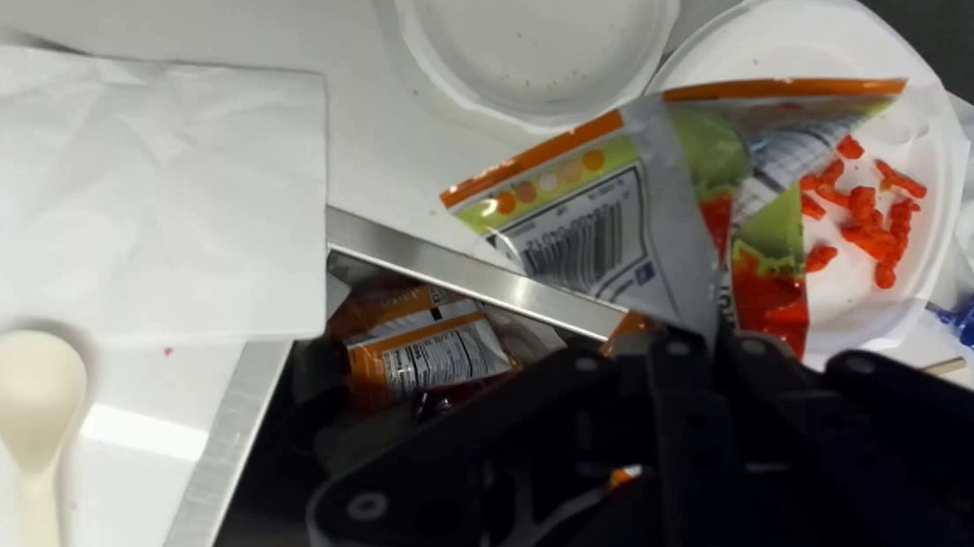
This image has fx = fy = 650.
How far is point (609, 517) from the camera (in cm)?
8.7
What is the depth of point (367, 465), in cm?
9.4
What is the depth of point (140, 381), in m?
0.275
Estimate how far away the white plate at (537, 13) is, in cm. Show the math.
Real size ≈ 13.5 cm
Opposite edges: (403, 32), (668, 32)
Apparent size = 668 - 403 = 265 px
Depth = focal length * real size / apparent size = 650 * 13.5 / 265 = 33.1 cm
